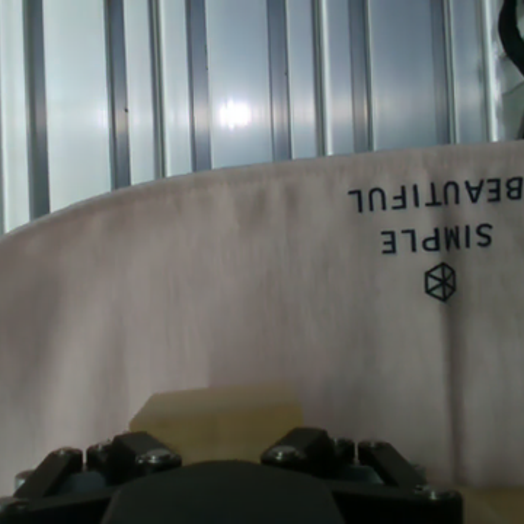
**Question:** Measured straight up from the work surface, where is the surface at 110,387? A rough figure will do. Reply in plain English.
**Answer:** Measured up from the work surface, the surface at 110,387 is at 0 cm.

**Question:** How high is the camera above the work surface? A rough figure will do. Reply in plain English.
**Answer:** The camera is 32 cm above the work surface.

